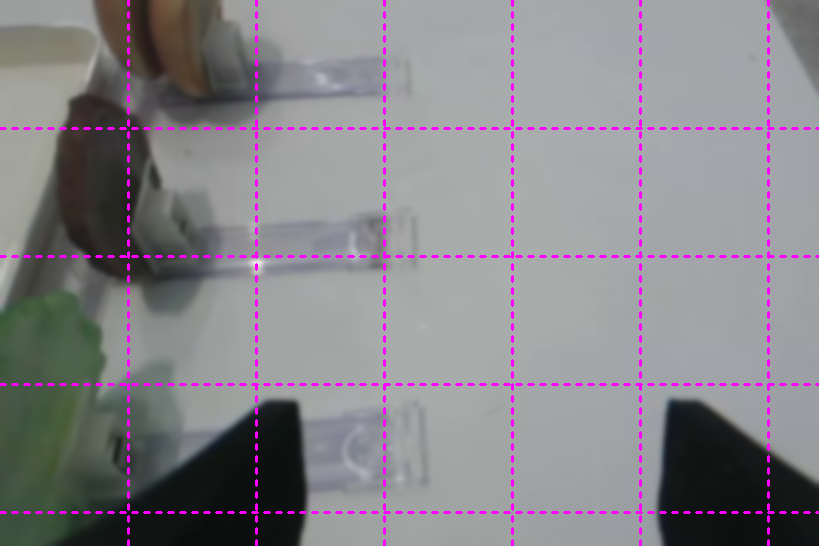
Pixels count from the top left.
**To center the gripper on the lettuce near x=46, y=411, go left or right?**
left

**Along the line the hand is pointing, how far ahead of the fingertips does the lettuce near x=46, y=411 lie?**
~14.4 cm

